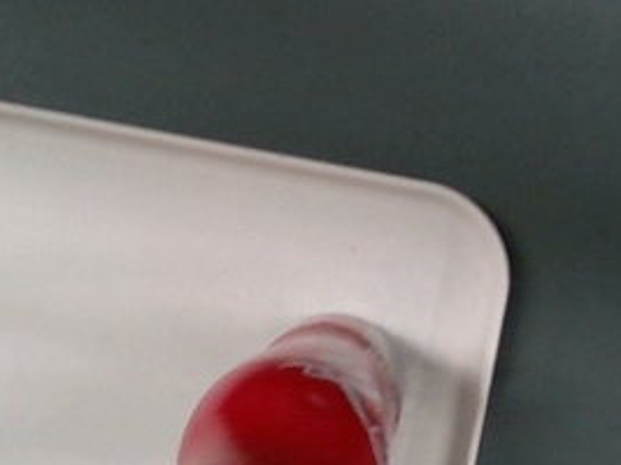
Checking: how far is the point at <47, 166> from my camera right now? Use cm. 34.9
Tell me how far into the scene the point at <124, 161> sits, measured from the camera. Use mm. 345
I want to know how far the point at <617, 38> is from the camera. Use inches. 12.6
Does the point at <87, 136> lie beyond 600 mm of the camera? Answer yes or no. no
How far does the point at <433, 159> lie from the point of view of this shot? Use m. 0.330
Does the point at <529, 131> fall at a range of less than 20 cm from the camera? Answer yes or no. no
